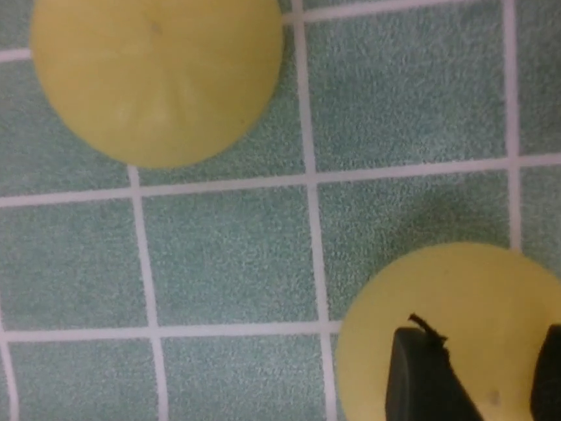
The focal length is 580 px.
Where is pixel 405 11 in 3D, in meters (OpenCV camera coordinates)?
(0.029, -0.046, 0.140)

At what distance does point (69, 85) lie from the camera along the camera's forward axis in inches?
4.78

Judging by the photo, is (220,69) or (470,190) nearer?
(220,69)

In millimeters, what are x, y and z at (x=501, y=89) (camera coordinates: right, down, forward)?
(51, -28, 139)

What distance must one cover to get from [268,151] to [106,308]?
64 mm

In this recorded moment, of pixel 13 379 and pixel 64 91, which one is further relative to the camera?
pixel 13 379

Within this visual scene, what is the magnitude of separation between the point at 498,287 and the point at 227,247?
67 millimetres

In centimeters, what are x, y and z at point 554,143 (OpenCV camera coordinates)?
(6.3, -1.5, 13.8)

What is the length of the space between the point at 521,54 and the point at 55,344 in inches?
5.65

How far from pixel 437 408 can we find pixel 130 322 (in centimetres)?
9.7

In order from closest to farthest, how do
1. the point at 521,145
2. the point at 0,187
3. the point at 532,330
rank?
the point at 532,330 < the point at 521,145 < the point at 0,187

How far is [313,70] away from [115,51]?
0.050 metres

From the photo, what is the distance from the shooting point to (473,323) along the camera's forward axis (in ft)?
0.382

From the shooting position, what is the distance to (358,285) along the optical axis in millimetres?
150

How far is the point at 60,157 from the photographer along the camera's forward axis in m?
0.158

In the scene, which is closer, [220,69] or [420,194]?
[220,69]

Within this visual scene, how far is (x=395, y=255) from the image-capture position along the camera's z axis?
0.147 m

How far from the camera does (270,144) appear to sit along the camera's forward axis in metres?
0.149

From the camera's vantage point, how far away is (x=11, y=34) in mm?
156

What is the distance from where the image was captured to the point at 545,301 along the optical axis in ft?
0.389

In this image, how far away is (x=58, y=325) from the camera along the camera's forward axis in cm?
16.5

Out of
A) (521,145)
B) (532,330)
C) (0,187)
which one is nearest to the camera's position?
(532,330)
